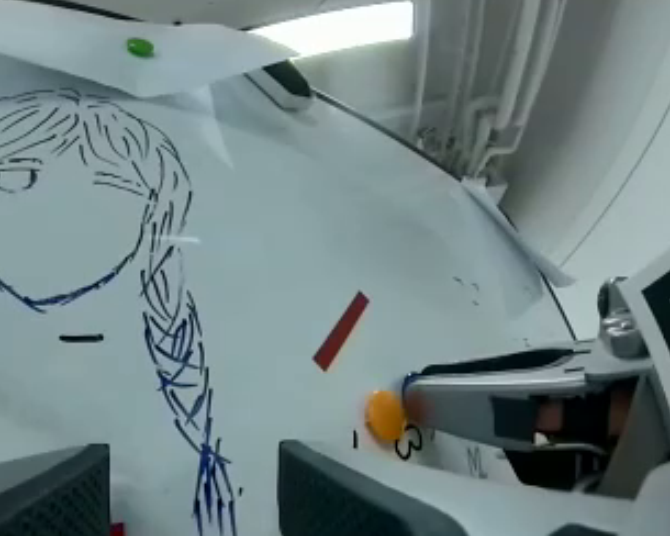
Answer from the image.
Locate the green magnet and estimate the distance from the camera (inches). column 139, row 51, 10.2 inches
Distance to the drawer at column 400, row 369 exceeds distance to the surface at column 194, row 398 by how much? This photo doesn't show any drawer.
